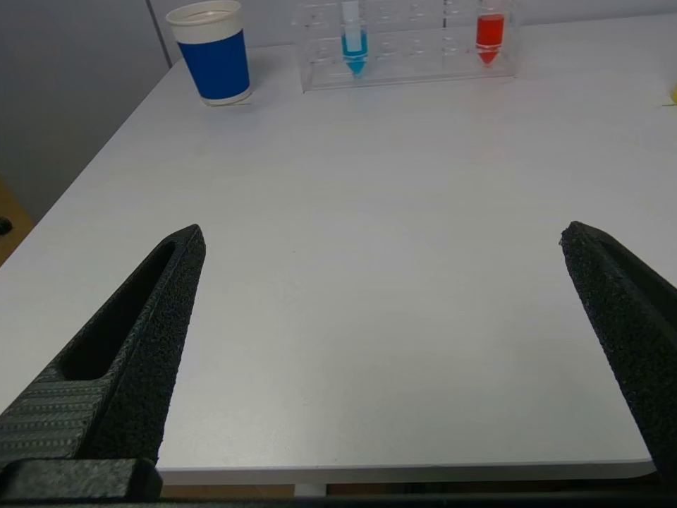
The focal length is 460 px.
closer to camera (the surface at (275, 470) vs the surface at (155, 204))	surface at (275, 470)
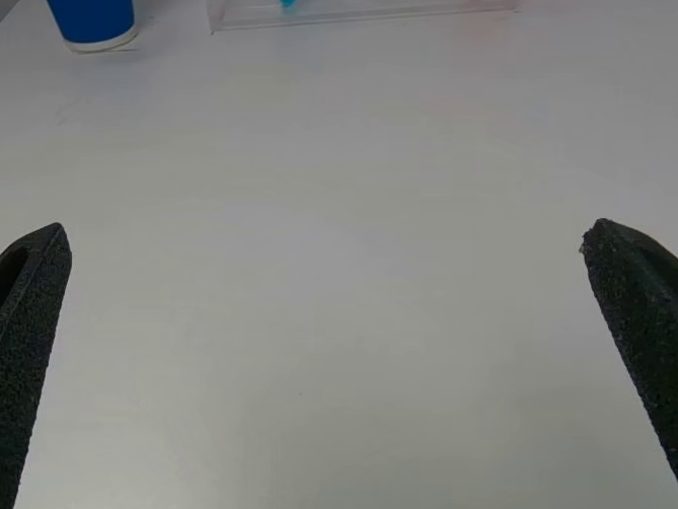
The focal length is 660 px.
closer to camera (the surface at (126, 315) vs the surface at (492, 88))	surface at (126, 315)
